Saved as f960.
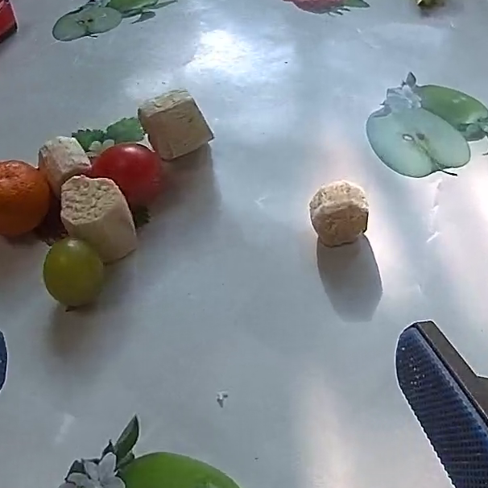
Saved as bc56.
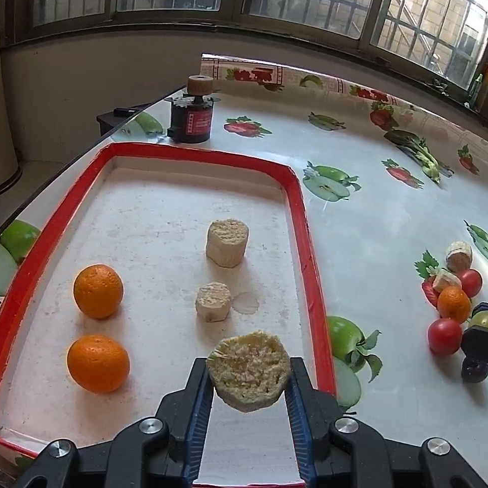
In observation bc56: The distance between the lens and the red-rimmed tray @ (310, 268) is 0.230 m.
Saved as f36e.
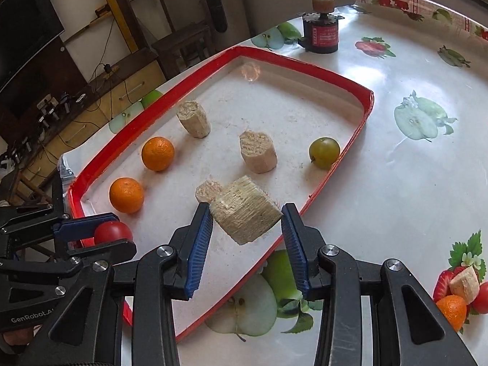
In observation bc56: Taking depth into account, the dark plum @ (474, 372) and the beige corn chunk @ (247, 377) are 0.220 m apart.
